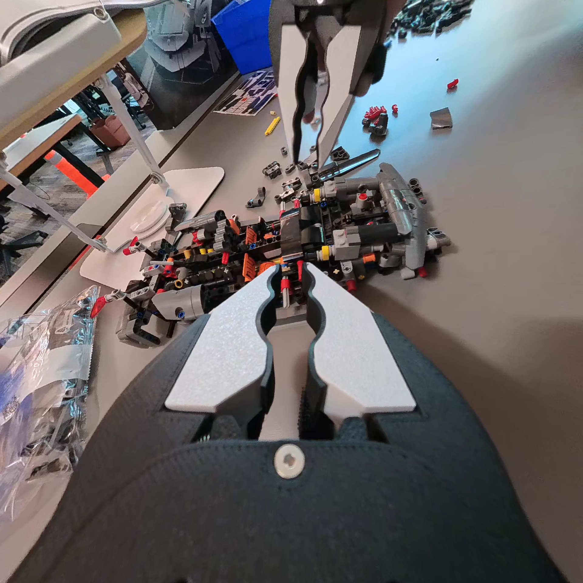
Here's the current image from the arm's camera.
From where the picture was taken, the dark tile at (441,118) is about 249 millimeters away.
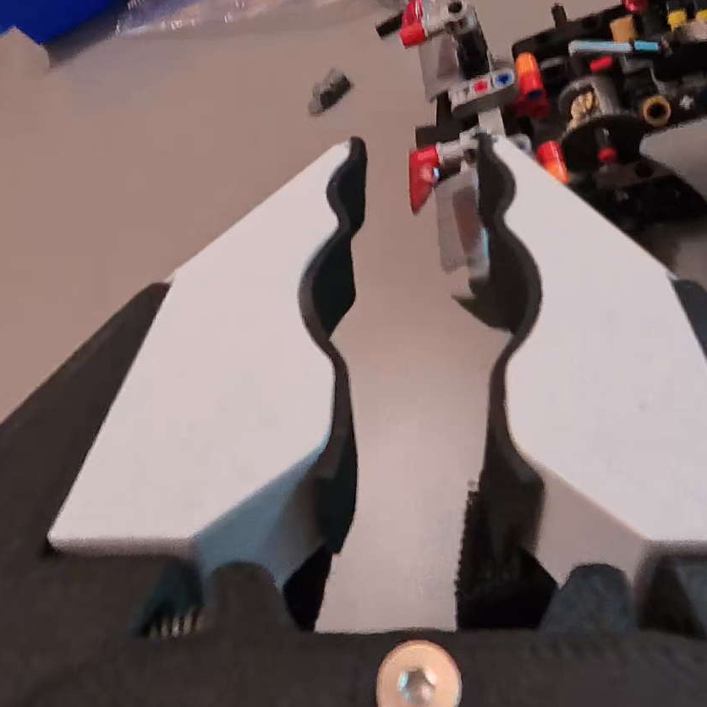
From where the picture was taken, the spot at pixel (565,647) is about 56 millimeters away.
